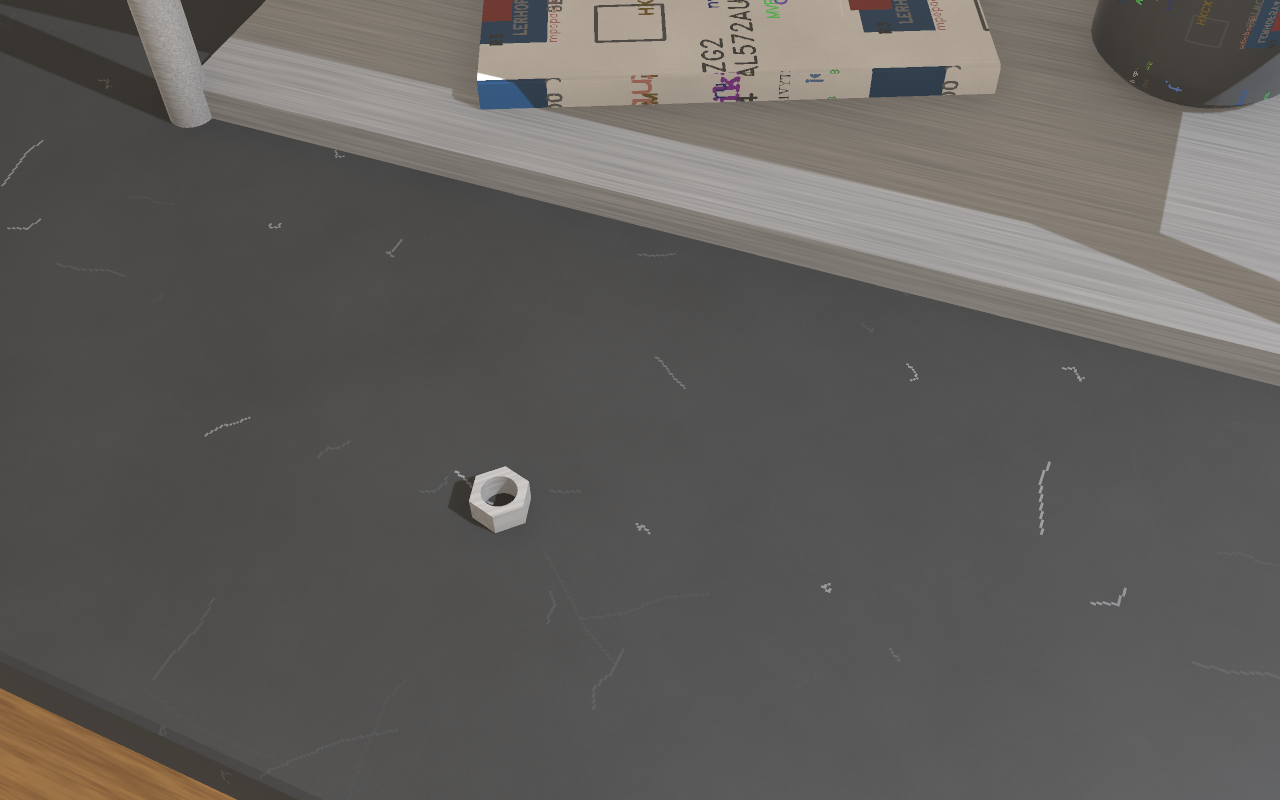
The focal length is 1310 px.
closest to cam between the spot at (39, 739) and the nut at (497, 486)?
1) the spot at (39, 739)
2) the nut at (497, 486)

2

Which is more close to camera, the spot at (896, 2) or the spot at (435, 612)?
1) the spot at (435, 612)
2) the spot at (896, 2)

1

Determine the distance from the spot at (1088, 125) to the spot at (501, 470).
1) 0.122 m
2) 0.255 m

2

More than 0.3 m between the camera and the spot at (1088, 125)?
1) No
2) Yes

2

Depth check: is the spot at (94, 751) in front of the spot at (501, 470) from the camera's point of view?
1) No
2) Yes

1

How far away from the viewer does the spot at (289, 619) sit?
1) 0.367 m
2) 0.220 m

1

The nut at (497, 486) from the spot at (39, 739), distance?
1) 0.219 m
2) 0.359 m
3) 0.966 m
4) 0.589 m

3

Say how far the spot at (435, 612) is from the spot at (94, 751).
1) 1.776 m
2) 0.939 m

2

